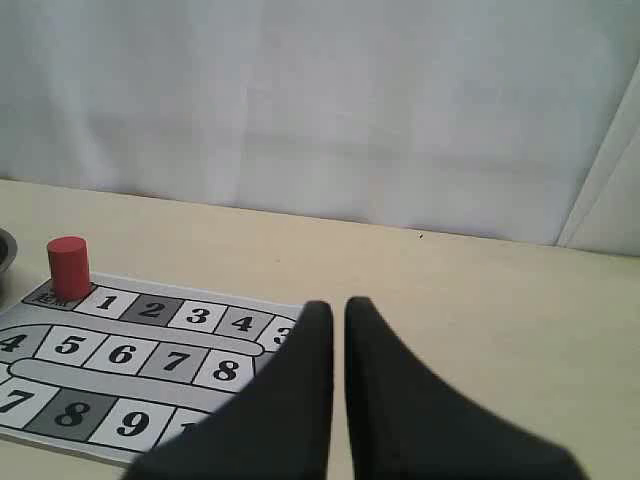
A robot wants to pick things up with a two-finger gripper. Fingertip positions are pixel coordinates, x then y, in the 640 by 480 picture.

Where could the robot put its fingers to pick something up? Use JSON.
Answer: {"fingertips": [[37, 275], [100, 266]]}

